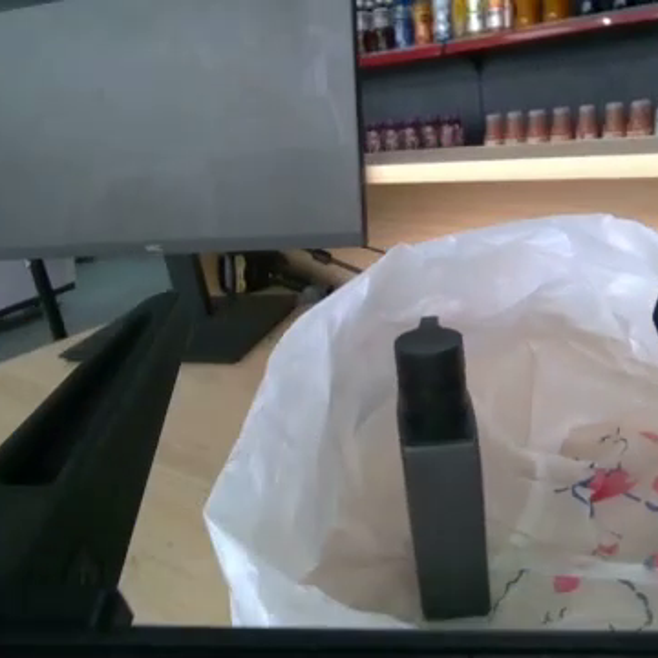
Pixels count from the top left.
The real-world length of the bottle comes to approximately 146mm.
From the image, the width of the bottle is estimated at 33mm.
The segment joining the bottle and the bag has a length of 158mm.
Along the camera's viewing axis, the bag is 340mm out.
